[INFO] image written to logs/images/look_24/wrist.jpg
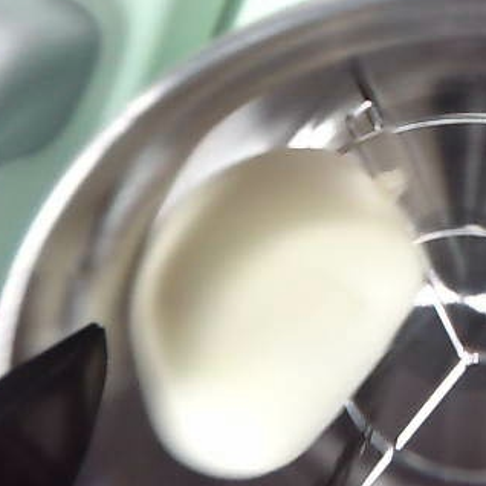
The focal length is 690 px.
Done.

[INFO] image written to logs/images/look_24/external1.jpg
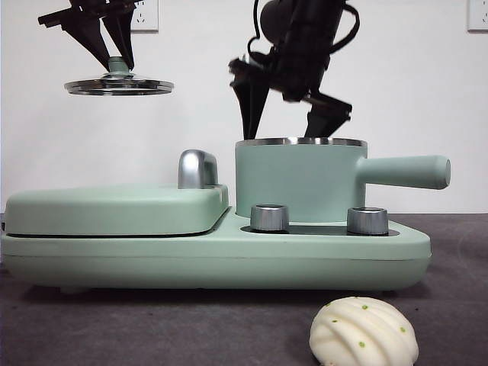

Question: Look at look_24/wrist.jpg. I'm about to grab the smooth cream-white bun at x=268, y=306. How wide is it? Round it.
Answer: 0.07 m

